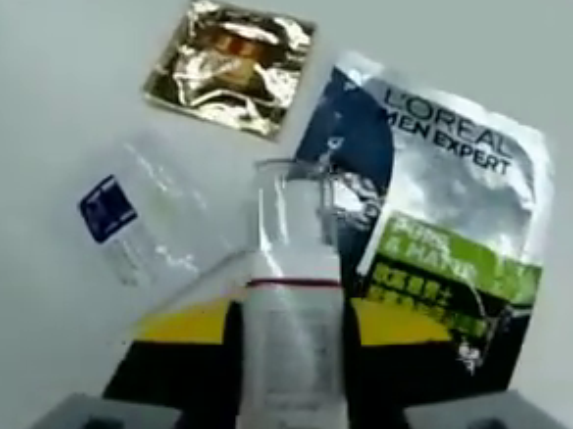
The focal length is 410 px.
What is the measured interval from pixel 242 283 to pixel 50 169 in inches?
3.84

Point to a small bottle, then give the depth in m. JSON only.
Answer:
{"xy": [293, 410], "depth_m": 0.096}

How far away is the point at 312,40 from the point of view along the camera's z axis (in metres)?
0.18

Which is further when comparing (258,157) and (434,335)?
(258,157)

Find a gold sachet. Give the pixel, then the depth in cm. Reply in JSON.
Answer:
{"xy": [232, 67], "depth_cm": 17.3}

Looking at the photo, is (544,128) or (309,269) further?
(544,128)

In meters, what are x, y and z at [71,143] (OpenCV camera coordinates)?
(-0.095, -0.027, 0.163)

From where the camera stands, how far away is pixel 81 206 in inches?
6.20

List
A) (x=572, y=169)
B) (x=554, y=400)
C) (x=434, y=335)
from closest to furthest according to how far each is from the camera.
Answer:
(x=434, y=335) → (x=554, y=400) → (x=572, y=169)

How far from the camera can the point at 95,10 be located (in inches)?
7.05

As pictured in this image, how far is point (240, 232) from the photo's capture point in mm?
157

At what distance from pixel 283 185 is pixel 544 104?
145 millimetres

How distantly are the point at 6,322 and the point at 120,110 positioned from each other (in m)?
0.11

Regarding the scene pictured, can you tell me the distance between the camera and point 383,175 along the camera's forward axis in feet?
0.53

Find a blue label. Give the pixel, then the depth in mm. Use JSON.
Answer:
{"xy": [106, 208], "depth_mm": 158}

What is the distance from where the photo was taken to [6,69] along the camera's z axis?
0.17 metres

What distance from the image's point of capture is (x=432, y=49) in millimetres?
178

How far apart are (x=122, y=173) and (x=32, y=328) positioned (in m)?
0.08

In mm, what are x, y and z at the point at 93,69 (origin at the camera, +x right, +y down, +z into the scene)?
(-93, -65, 171)

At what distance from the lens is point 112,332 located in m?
0.15
